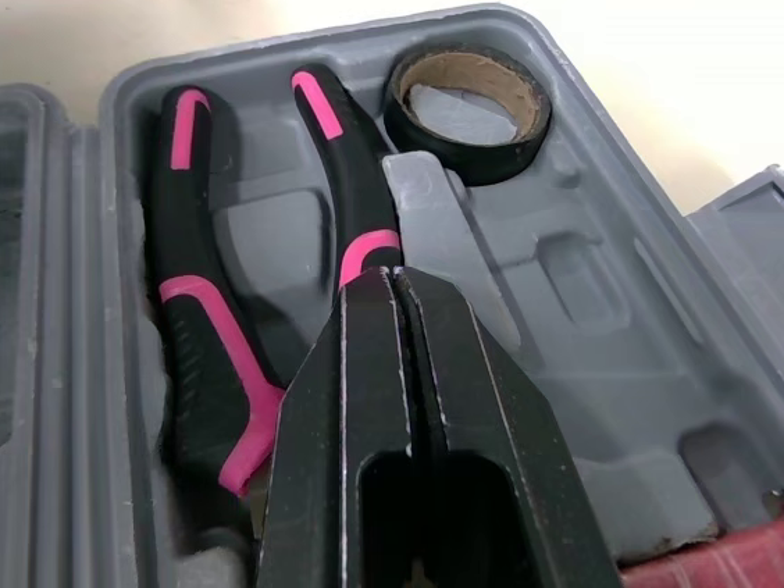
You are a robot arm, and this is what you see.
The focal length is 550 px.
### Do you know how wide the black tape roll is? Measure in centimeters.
It measures about 4.0 cm.

